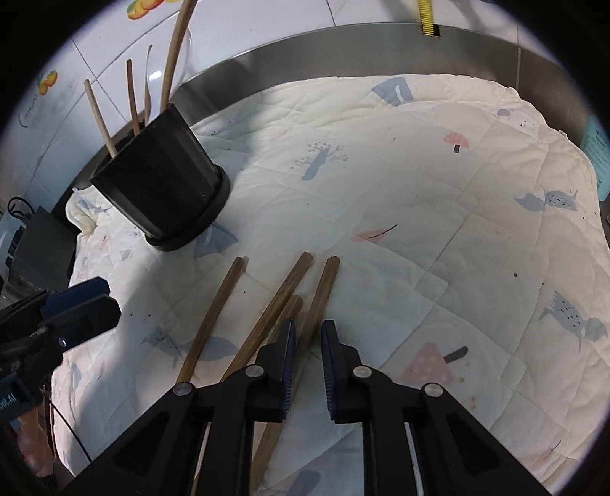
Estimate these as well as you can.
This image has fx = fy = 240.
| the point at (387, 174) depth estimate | 0.169 meters |
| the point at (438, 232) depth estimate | 0.134 meters |
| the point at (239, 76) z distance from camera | 0.207 meters |
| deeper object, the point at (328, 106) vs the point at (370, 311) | the point at (328, 106) |
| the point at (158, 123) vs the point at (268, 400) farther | the point at (158, 123) |
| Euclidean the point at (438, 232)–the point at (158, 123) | 0.216 meters |
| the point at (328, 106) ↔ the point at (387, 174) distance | 0.128 meters |
